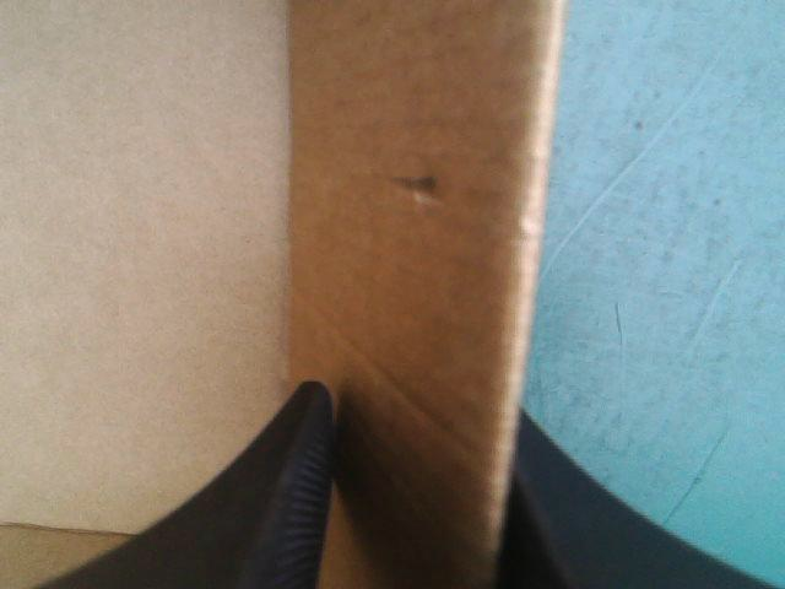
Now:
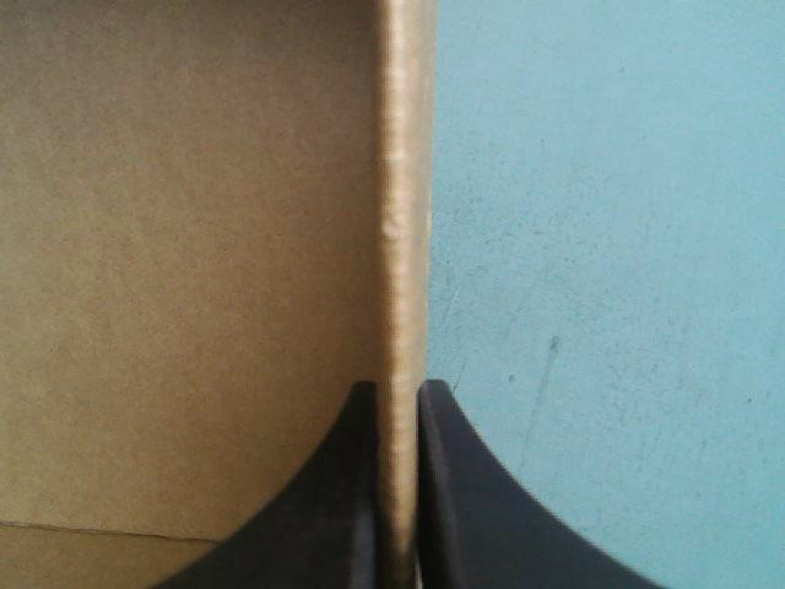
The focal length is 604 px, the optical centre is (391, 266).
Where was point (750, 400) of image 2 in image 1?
out of view
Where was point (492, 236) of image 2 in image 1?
out of view
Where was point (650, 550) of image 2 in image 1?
out of view
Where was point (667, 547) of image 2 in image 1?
out of view
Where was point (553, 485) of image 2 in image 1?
out of view
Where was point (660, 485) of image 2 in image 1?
out of view
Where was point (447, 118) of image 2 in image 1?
out of view
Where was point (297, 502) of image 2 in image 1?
on the gripper
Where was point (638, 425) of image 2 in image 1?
out of view
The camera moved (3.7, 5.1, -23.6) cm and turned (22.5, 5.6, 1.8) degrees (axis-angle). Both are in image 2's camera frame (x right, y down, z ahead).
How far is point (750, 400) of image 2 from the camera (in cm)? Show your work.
Same point in image 1: out of view, so can't triangulate
Depth ≈ 40.2 cm
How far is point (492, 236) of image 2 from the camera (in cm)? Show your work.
Same point in image 1: out of view, so can't triangulate
Depth ≈ 41.5 cm
